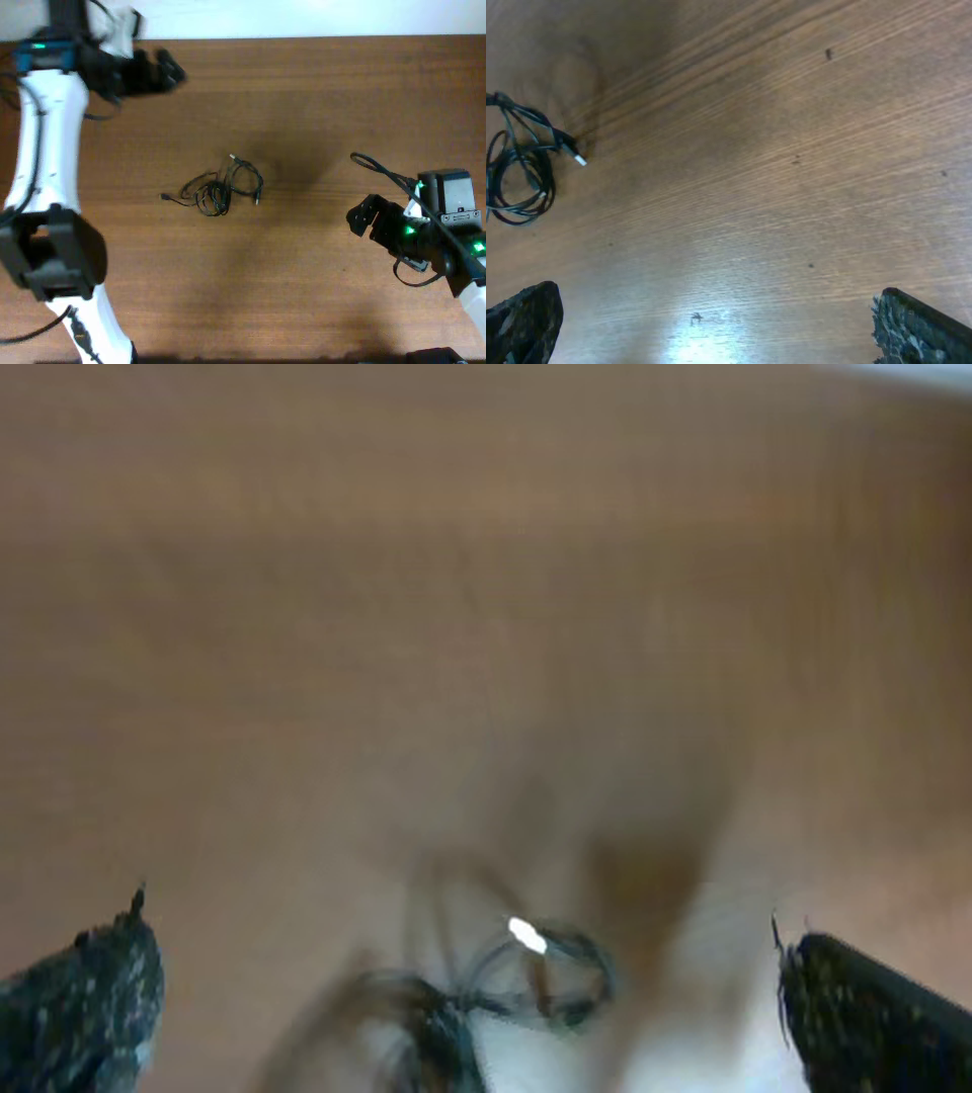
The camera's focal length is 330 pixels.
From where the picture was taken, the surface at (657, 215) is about 0.287 m away.
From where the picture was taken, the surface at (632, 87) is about 0.275 m away.
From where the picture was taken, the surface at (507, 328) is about 0.070 m away.
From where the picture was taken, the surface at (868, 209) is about 0.210 m away.
